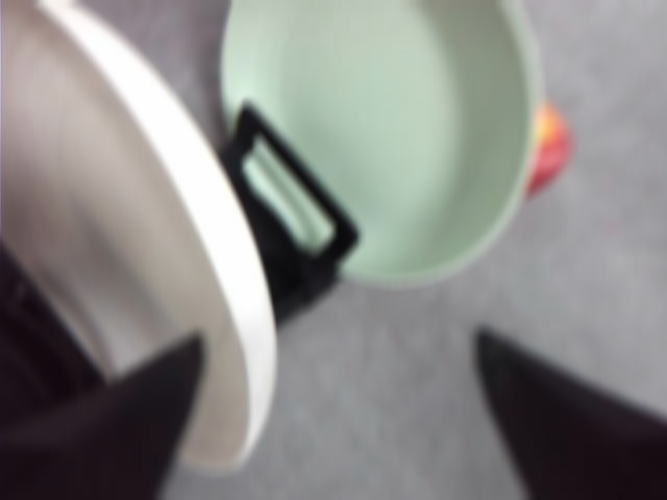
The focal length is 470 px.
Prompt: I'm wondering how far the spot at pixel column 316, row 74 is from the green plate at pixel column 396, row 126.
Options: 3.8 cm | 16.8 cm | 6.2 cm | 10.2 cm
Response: 6.2 cm

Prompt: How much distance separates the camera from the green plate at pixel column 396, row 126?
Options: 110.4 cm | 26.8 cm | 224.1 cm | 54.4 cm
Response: 26.8 cm

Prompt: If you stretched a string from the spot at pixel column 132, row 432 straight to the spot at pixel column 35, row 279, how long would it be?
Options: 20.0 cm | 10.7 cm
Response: 20.0 cm

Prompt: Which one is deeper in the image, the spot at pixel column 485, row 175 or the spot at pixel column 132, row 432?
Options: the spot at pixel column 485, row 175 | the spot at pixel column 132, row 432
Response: the spot at pixel column 485, row 175

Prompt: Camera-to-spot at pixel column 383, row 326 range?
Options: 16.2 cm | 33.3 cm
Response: 33.3 cm

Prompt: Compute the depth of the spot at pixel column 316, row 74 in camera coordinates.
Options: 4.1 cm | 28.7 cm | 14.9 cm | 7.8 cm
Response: 28.7 cm

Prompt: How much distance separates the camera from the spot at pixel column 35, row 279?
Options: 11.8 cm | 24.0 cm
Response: 24.0 cm

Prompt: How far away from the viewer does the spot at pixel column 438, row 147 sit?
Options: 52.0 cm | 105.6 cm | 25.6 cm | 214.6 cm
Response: 25.6 cm

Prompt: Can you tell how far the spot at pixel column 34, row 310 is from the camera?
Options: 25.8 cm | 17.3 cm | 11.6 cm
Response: 25.8 cm

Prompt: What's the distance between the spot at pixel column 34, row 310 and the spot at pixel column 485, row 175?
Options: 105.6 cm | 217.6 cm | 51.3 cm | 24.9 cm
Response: 24.9 cm

